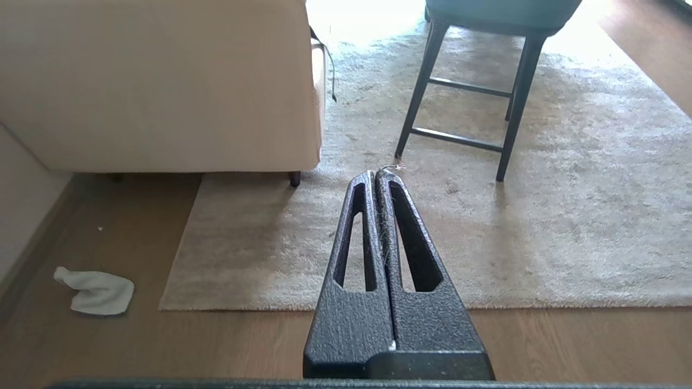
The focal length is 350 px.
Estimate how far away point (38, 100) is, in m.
0.864
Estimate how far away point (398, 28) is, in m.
1.932
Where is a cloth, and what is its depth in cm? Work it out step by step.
Pixel: (97, 292)
Edge pixels: (90, 314), (95, 270)
Span in the image = sqrt((95 - 90)**2 + (314 - 270)**2) = 44 px
Physical span ~ 12.0 cm
Distance = focal length * physical span / span in the image = 350 * 12.0 / 44 = 95.5 cm
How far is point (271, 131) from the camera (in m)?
0.947
